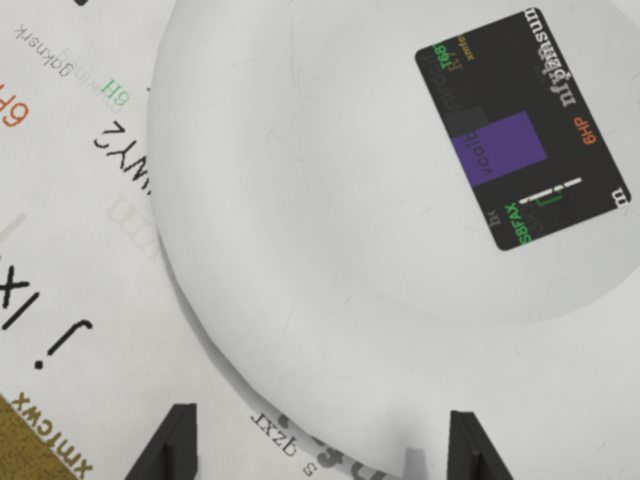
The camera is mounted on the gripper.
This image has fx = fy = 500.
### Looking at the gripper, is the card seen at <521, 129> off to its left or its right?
right

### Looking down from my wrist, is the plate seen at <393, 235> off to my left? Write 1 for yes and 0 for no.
0

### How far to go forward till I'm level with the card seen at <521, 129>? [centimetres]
7.3

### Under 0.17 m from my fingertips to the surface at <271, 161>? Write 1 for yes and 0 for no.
1

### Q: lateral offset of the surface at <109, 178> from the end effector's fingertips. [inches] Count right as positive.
-3.4

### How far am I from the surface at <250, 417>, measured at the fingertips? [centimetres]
5.9

